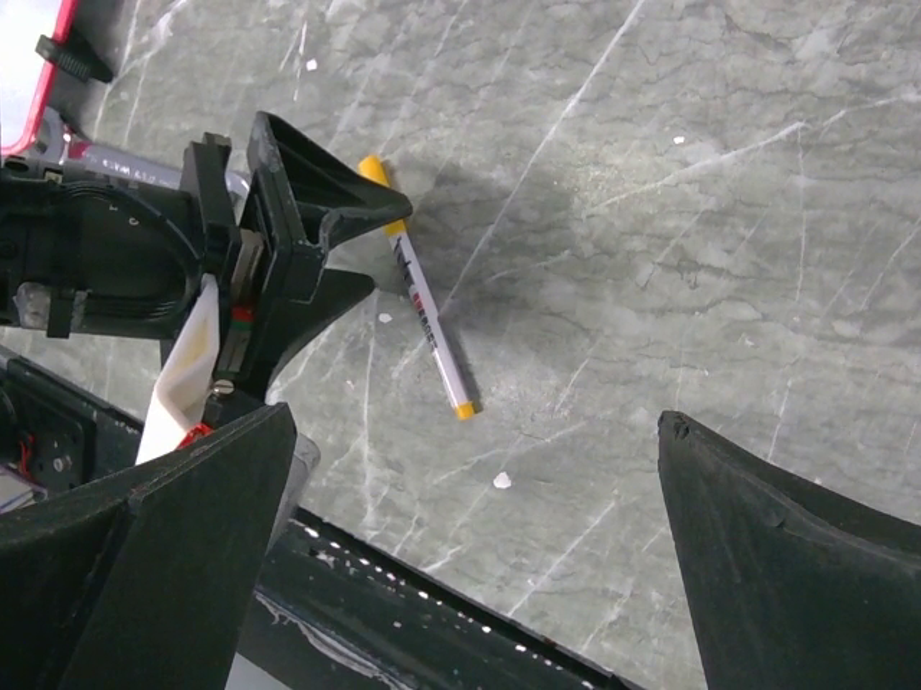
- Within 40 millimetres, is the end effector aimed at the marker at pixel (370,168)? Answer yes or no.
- no
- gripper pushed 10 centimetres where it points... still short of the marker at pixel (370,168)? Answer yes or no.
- yes
